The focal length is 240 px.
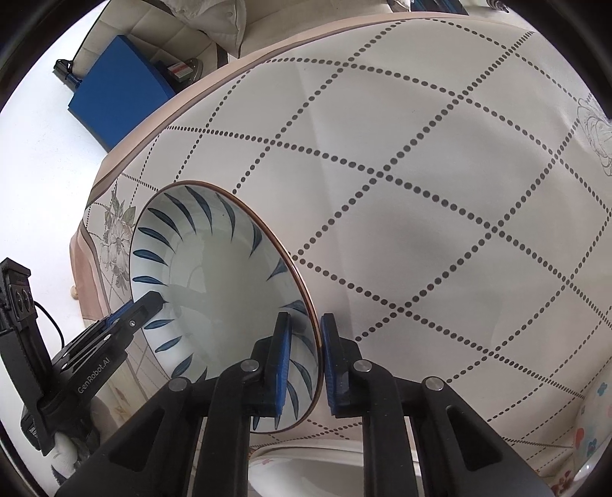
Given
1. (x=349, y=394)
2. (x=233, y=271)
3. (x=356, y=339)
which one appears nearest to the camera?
(x=349, y=394)

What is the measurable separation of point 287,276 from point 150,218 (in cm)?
11.5

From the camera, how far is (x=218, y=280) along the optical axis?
0.503 feet

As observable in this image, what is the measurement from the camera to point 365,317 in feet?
0.390

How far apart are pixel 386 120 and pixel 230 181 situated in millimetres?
98

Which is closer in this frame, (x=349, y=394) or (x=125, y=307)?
(x=349, y=394)

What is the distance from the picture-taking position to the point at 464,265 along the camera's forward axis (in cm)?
9.3

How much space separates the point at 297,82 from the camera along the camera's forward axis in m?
0.108

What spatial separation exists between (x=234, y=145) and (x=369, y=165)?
0.085 meters

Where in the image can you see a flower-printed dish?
(589,439)

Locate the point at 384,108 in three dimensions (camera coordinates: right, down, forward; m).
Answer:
(0.040, -0.075, 0.094)

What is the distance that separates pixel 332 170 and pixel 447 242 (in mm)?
66

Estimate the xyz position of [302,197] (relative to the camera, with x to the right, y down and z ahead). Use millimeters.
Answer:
(-1, -33, 121)

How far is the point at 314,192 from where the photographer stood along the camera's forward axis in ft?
0.387

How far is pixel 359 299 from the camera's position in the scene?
0.119m

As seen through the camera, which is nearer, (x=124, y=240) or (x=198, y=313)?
(x=198, y=313)

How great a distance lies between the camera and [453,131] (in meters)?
0.083

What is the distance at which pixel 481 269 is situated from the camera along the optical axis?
0.295 feet
